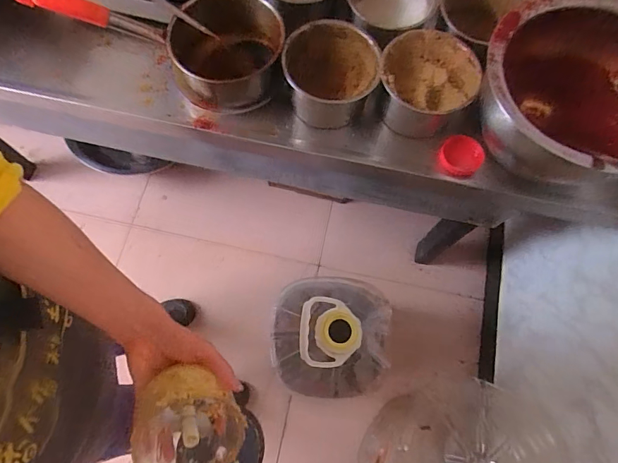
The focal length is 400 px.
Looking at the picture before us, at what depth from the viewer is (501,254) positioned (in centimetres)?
108.6

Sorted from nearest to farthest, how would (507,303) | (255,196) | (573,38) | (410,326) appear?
(573,38) → (507,303) → (410,326) → (255,196)

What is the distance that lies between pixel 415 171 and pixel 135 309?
462mm

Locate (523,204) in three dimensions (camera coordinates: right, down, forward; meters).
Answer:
(0.343, -0.043, 0.636)

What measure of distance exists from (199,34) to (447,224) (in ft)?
2.299

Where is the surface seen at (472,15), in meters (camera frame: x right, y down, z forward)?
(0.267, -0.353, 0.651)

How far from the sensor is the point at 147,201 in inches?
50.22

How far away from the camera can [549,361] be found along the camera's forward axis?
83.2cm

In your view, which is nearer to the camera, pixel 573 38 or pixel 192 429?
pixel 192 429

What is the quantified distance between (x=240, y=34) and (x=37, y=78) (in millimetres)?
368

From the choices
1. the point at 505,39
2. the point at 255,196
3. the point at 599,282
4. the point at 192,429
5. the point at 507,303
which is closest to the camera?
the point at 192,429

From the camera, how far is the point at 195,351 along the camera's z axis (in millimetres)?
422

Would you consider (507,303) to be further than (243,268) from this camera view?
No

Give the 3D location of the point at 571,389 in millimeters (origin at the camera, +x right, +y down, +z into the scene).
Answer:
(493, 298, 750)

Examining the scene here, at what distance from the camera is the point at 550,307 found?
83.9cm

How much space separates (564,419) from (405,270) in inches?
21.55

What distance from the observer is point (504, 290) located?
1050mm

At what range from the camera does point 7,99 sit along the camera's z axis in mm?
716

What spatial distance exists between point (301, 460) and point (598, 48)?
1114 millimetres

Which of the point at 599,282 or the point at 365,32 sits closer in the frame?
the point at 365,32

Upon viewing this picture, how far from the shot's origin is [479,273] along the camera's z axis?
3.704 ft

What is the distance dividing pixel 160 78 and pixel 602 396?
3.062ft

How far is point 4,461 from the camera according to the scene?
15.95 inches
